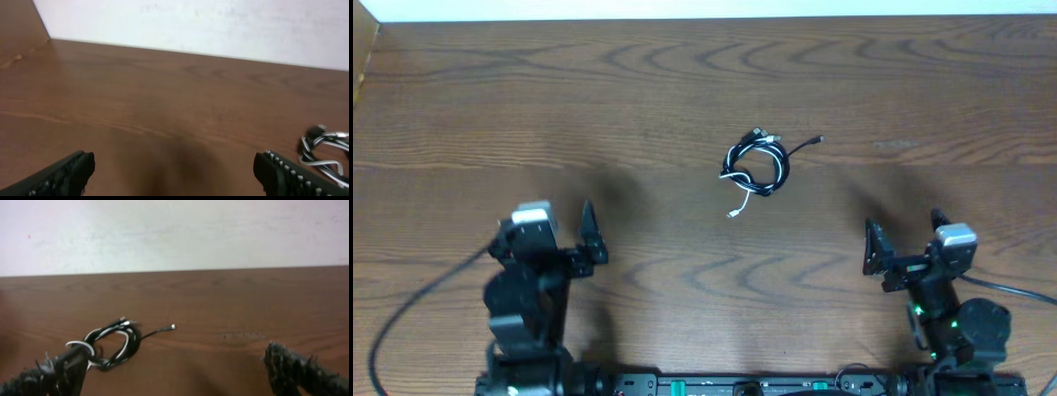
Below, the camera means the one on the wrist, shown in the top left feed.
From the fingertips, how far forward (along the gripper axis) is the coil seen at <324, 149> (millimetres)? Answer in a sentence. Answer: The approach depth from the fingertips to the coil seen at <324, 149> is about 208 mm.
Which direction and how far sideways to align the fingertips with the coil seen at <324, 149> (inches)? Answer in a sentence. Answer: The off-center distance of the coil seen at <324, 149> from the gripper centerline is 12.1 in right.
